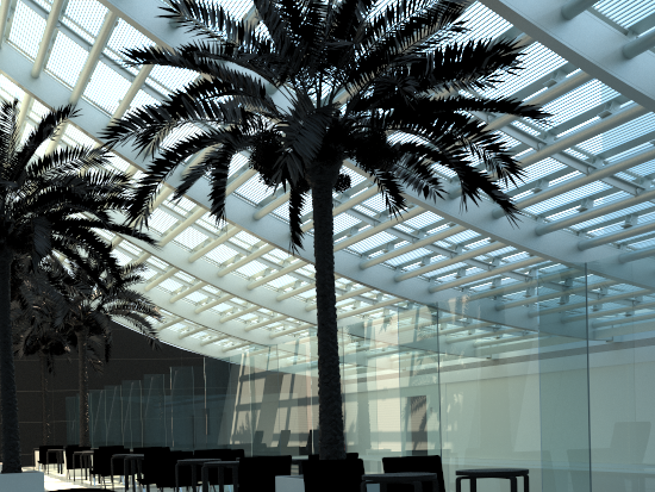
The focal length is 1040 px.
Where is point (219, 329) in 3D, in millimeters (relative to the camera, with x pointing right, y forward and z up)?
(-3779, 36566, -2895)

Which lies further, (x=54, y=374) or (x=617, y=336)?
(x=54, y=374)

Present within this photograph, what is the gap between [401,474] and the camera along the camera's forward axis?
9351mm

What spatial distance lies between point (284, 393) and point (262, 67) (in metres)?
5.91

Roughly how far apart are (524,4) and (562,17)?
539 millimetres

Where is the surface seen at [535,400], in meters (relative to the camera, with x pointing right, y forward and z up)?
(2.06, 10.36, -1.53)

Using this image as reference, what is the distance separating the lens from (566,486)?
9.34 m

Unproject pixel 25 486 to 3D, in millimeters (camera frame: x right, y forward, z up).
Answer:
(-4714, 15610, -3691)

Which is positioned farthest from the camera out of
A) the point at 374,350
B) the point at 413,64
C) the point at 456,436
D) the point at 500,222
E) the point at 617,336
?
the point at 500,222

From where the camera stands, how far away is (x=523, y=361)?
34.8 feet

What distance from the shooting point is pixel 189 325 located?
1552 inches

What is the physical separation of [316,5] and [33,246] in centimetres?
578

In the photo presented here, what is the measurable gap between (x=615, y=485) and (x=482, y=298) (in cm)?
289

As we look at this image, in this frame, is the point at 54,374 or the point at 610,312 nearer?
the point at 610,312

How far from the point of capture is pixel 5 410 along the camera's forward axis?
639 inches

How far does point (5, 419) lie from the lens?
16.2 metres

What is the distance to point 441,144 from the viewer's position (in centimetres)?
1191

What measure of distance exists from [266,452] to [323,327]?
18.0 feet

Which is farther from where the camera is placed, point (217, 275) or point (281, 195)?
point (217, 275)

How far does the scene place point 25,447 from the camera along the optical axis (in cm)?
3957

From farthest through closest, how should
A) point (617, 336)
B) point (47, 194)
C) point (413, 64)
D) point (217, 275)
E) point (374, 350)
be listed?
point (217, 275)
point (47, 194)
point (374, 350)
point (413, 64)
point (617, 336)

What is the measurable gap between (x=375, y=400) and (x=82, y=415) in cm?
1771

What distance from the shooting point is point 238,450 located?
17.9 meters
